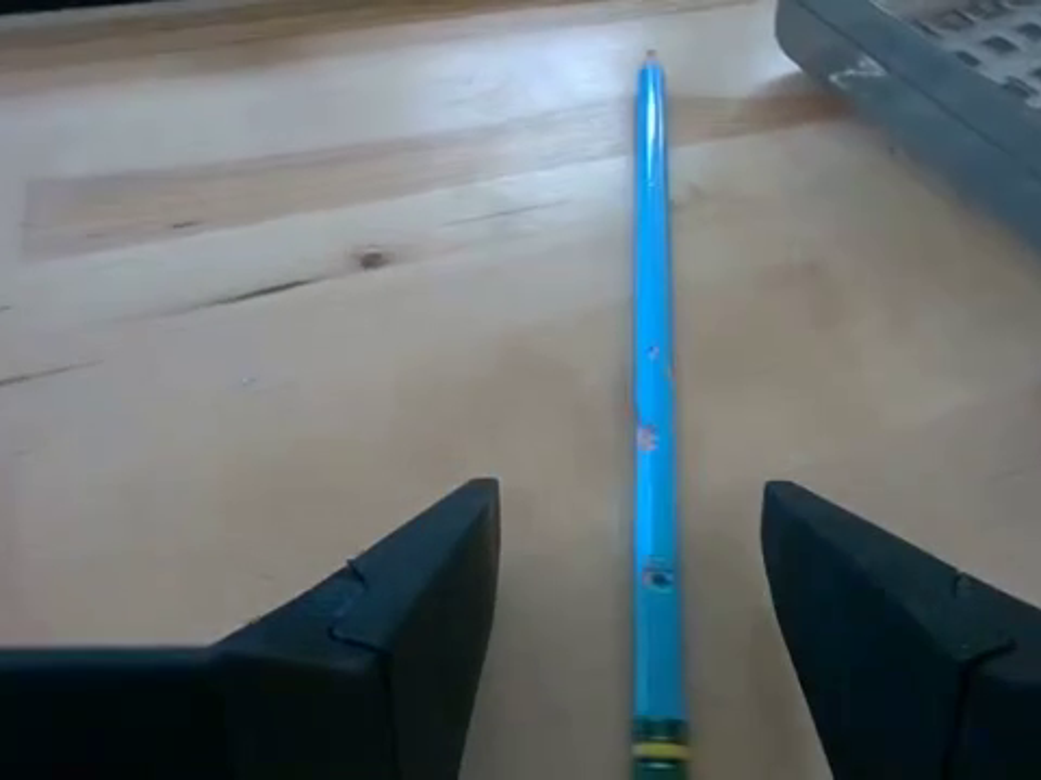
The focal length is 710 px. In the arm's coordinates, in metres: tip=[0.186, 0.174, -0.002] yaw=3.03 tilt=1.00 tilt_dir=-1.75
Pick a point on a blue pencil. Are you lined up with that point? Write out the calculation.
Blue pencil: at (662, 713)
Going straight down, the gripper lands at: (637, 532)
Error right in the picture ≈ 0.002 m
Error up in the picture ≈ -0.027 m
Picture right, in the arm's axes = (cos(yaw), sin(yaw)) = (cos(3.03), sin(3.03)) = (-0.994, 0.111)
Picture up, in the arm's axes = (-sin(yaw), cos(yaw)) = (-0.111, -0.994)
Move = error right × picture right + error up × picture up = 0.002 × (-0.994, 0.111) + (-0.027) × (-0.111, -0.994) = (0.001, 0.027) m
Goal = tip + move = (0.186, 0.174) + (0.001, 0.027) = (0.187, 0.201) m
Distance to move = √(0.001² + 0.027²) = 0.027 m
Lined up (within 0.02 m)? 0.027 ≥ 0.02, so no
